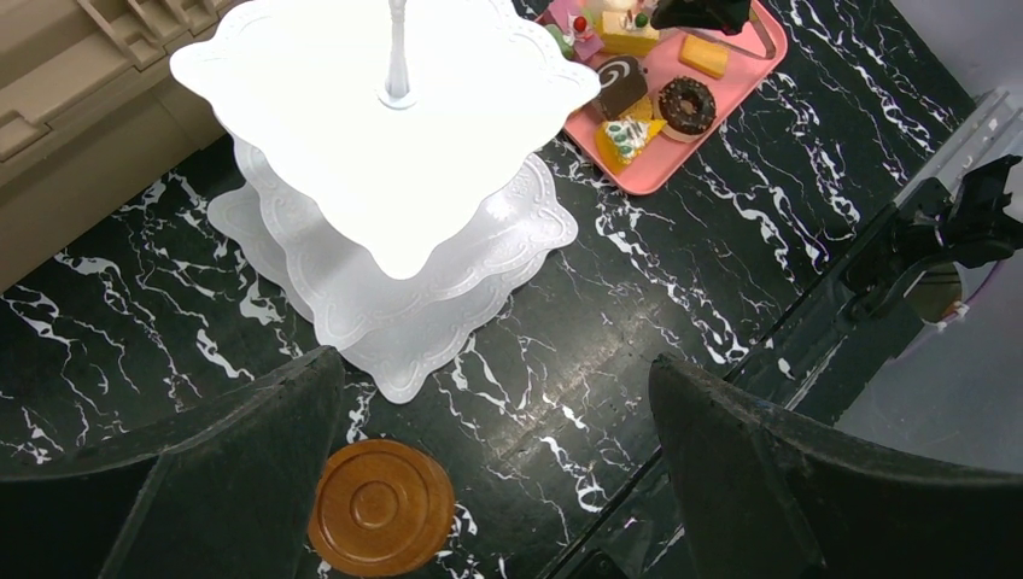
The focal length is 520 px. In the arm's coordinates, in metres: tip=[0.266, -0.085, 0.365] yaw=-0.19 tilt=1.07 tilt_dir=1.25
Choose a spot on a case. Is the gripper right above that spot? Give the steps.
Case: at (97, 103)
Where the gripper would land: (416, 377)
Gap right in the picture ≈ -0.203 m
Gap up in the picture ≈ 0.157 m
Picture right, in the arm's axes = (cos(yaw), sin(yaw)) = (cos(-0.19), sin(-0.19)) = (0.982, -0.189)
Picture up, in the arm's axes = (-sin(yaw), cos(yaw)) = (0.189, 0.982)
Move = gap right × picture right + gap up × picture up = -0.203 × (0.982, -0.189) + 0.157 × (0.189, 0.982) = (-0.170, 0.193) m
New position = tip + move = (0.266, -0.085) + (-0.170, 0.193) = (0.096, 0.108) m
Length of the move = √((-0.170)² + 0.193²) = 0.257 m
Lined up (within 0.02 m)? 0.257 ≥ 0.02, so no
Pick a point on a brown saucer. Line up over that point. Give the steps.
Brown saucer: at (385, 493)
Where the gripper would land: (416, 377)
Gap right in the picture ≈ -0.024 m
Gap up in the picture ≈ -0.096 m
Picture right, in the arm's axes = (cos(yaw), sin(yaw)) = (cos(-0.19), sin(-0.19)) = (0.982, -0.189)
Picture up, in the arm's axes = (-sin(yaw), cos(yaw)) = (0.189, 0.982)
Move = gap right × picture right + gap up × picture up = -0.024 × (0.982, -0.189) + (-0.096) × (0.189, 0.982) = (-0.042, -0.090) m
New position = tip + move = (0.266, -0.085) + (-0.042, -0.090) = (0.224, -0.175) m
Length of the move = √((-0.042)² + (-0.090)²) = 0.099 m
Lined up before moving (within 0.02 m)? 0.099 ≥ 0.02, so no
